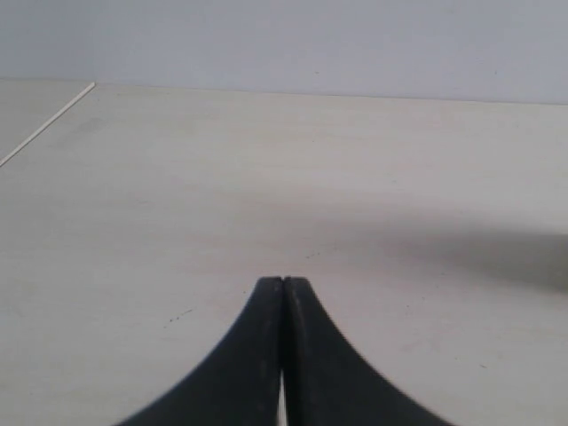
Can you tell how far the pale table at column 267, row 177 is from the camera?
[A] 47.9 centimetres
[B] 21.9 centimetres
A
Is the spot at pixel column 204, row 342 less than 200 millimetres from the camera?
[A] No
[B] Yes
A
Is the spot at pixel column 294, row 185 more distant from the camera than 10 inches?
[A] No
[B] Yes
B
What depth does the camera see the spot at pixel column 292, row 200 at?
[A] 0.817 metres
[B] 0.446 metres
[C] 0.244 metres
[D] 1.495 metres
B
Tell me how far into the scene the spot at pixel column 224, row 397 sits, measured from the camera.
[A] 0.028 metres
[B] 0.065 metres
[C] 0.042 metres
B
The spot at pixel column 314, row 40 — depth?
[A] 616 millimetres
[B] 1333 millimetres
A
